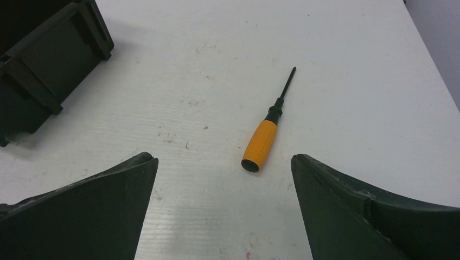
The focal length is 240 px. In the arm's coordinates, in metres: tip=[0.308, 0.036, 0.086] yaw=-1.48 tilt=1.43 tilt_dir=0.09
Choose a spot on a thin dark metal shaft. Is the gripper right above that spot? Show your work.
Thin dark metal shaft: pixel (293, 71)
Spot straight below the gripper: (220, 196)
Gap right in the picture ≈ 0.092 m
Gap up in the picture ≈ 0.163 m
Picture right, in the arm's axes = (cos(yaw), sin(yaw)) = (cos(-1.48), sin(-1.48)) = (0.091, -0.996)
Picture up, in the arm's axes = (-sin(yaw), cos(yaw)) = (0.996, 0.091)
Move = gap right × picture right + gap up × picture up = 0.092 × (0.091, -0.996) + 0.163 × (0.996, 0.091) = (0.171, -0.077) m
New position = tip + move = (0.308, 0.036) + (0.171, -0.077) = (0.479, -0.041) m
Length of the move = √(0.171² + (-0.077)²) = 0.188 m
Lined up (within 0.02 m)? 0.188 ≥ 0.02, so no
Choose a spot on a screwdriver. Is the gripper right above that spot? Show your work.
Screwdriver: pixel (259, 145)
Spot straight below the gripper: (220, 196)
Gap right in the picture ≈ 0.036 m
Gap up in the picture ≈ 0.044 m
Picture right, in the arm's axes = (cos(yaw), sin(yaw)) = (cos(-1.48), sin(-1.48)) = (0.091, -0.996)
Picture up, in the arm's axes = (-sin(yaw), cos(yaw)) = (0.996, 0.091)
Move = gap right × picture right + gap up × picture up = 0.036 × (0.091, -0.996) + 0.044 × (0.996, 0.091) = (0.047, -0.032) m
New position = tip + move = (0.308, 0.036) + (0.047, -0.032) = (0.355, 0.004) m
Length of the move = √(0.047² + (-0.032)²) = 0.057 m
Lined up (within 0.02 m)? 0.057 ≥ 0.02, so no
